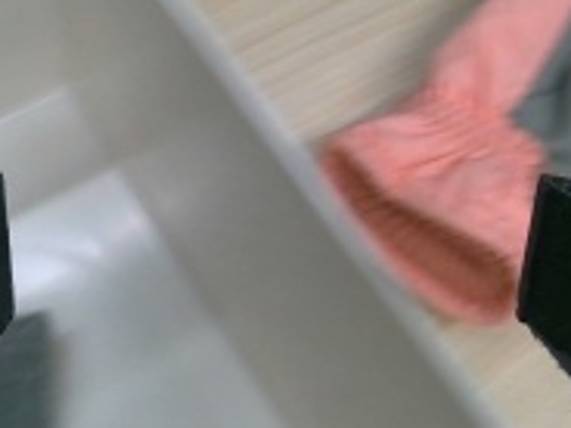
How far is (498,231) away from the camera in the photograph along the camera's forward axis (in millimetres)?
259

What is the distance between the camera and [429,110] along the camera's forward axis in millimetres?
278

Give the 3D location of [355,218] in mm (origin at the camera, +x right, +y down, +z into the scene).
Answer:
(28, 2, 284)

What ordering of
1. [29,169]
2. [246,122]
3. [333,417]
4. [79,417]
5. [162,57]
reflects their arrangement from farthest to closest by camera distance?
1. [29,169]
2. [79,417]
3. [333,417]
4. [162,57]
5. [246,122]

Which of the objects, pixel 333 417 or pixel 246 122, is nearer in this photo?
pixel 246 122

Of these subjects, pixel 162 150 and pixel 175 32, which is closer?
pixel 175 32

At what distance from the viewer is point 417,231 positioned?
273 mm

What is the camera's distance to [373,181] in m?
0.261

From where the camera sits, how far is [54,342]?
0.836 feet

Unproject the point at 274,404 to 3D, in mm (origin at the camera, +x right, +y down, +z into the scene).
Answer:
(-5, 71, 257)

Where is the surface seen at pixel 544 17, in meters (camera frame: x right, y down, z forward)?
(0.111, -0.085, 0.299)

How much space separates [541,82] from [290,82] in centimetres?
10.9

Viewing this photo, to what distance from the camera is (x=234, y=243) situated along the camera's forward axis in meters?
0.213

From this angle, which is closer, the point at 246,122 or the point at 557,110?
the point at 246,122

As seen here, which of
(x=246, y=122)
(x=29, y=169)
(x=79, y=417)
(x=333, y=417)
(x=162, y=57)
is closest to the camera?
(x=246, y=122)

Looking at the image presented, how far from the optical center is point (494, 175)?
26.8cm

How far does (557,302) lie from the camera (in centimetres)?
9.5

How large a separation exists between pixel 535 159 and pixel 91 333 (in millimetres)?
188

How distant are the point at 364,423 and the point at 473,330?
112mm

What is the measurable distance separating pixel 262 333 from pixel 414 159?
0.294ft

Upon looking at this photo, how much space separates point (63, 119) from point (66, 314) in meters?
0.087

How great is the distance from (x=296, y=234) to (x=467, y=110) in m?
0.140

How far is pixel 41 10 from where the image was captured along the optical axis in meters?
0.244
